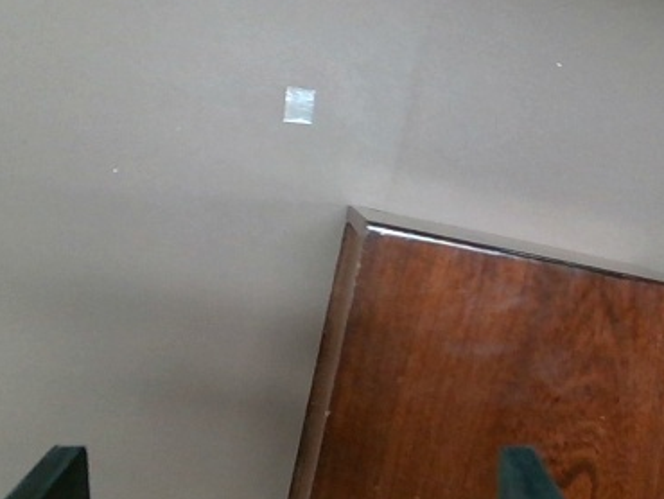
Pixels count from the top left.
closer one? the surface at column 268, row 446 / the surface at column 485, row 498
The surface at column 485, row 498 sits closer.
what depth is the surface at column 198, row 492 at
It's roughly 0.625m from the lens.
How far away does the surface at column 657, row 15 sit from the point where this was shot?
Around 0.599m.
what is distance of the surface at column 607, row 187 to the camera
Roughly 0.613m from the viewpoint.
